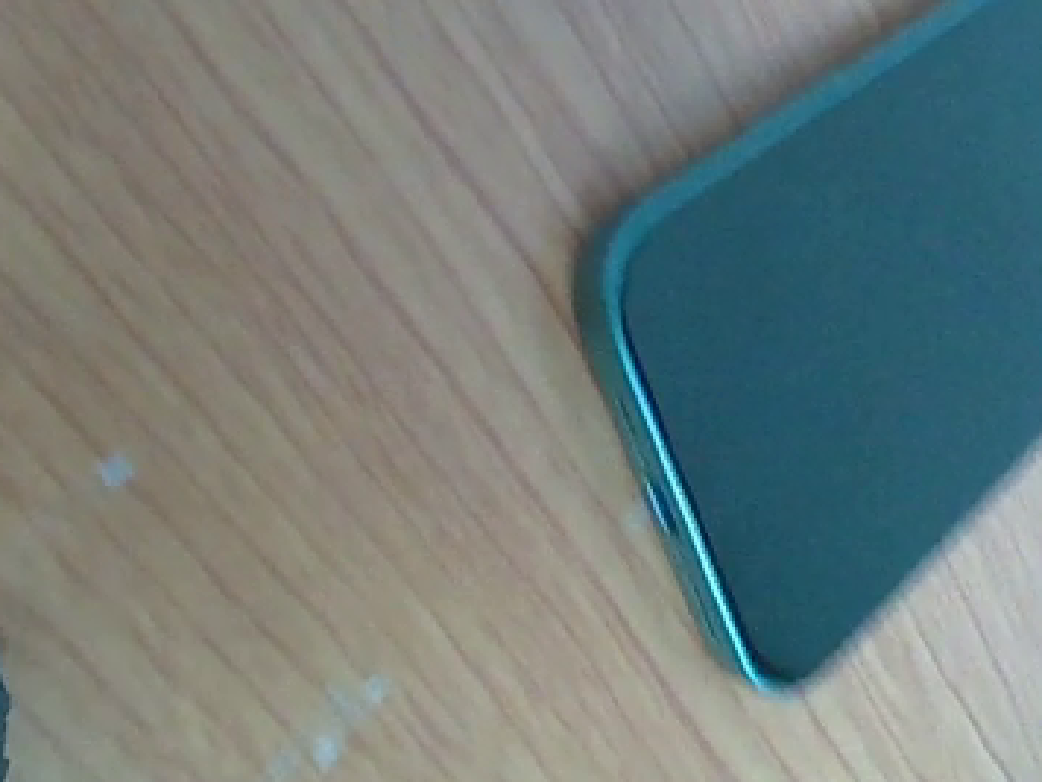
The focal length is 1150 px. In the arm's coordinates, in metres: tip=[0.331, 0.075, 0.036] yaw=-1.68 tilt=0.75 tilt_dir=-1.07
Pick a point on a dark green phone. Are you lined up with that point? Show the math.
Dark green phone: at (920, 267)
Going straight down, the gripper lands at: (361, 587)
Gap right in the picture ≈ 0.083 m
Gap up in the picture ≈ 0.031 m
Picture right, in the arm's axes = (cos(yaw), sin(yaw)) = (cos(-1.68), sin(-1.68)) = (-0.109, -0.994)
Picture up, in the arm's axes = (-sin(yaw), cos(yaw)) = (0.994, -0.109)
Move = gap right × picture right + gap up × picture up = 0.083 × (-0.109, -0.994) + 0.031 × (0.994, -0.109) = (0.022, -0.086) m
Goal = tip + move = (0.331, 0.075) + (0.022, -0.086) = (0.353, -0.011) m
Length of the move = √(0.022² + (-0.086)²) = 0.089 m
Lined up (within 0.02 m)? 0.089 ≥ 0.02, so no
